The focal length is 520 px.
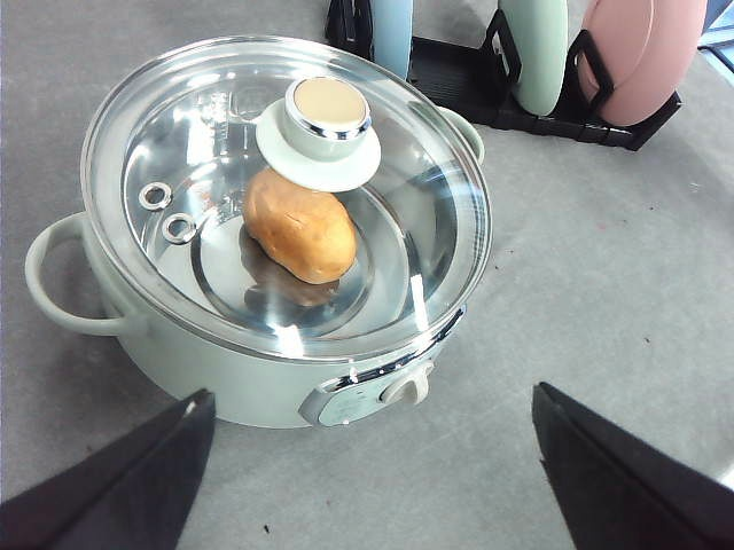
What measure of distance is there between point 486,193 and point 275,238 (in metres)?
0.147

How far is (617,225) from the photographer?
0.593 meters

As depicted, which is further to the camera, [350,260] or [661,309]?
[661,309]

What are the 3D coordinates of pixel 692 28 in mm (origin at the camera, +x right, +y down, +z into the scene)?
(301, -239, 506)

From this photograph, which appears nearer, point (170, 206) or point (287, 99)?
point (287, 99)

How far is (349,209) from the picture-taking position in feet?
1.426

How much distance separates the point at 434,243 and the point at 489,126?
28.7 cm

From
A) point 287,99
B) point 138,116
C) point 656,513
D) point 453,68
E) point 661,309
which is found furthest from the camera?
point 453,68

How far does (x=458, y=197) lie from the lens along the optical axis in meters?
0.365

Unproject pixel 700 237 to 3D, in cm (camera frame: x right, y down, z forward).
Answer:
(38.0, -4.3, 62.5)

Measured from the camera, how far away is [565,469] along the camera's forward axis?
0.109 metres

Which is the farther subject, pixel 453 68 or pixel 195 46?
pixel 453 68

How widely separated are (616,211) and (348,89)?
0.435 meters

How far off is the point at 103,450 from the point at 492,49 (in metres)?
0.642

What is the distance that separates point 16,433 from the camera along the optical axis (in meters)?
0.328

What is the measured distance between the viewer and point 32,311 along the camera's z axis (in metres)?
0.368

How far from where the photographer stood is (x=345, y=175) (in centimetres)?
28.5

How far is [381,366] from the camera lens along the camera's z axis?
0.931ft

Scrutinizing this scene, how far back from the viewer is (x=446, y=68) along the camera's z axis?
635 millimetres

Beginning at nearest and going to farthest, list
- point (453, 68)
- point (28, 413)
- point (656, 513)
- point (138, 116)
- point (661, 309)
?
point (656, 513)
point (138, 116)
point (28, 413)
point (661, 309)
point (453, 68)

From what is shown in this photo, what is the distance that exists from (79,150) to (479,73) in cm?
45.1

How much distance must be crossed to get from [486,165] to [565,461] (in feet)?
1.670

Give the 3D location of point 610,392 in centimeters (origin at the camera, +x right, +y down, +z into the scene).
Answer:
(20.7, 10.7, 47.3)
